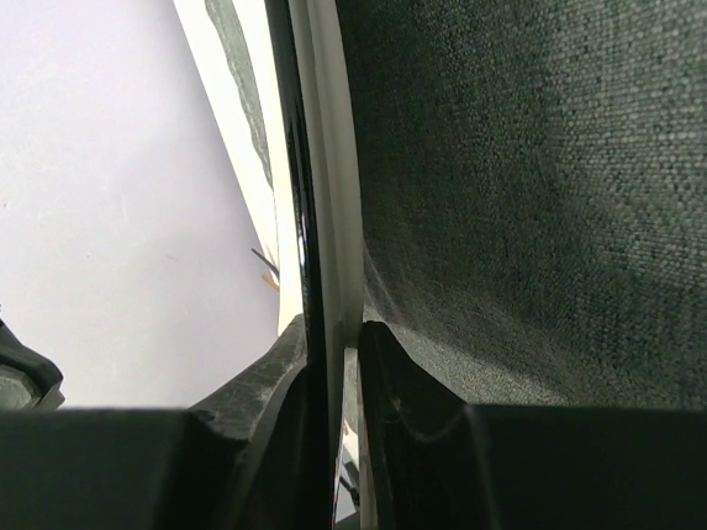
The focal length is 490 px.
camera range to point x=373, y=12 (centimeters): 13.2
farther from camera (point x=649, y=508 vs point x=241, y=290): point x=241, y=290
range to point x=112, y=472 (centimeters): 3.0
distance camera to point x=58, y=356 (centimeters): 66.8
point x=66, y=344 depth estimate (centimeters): 66.8
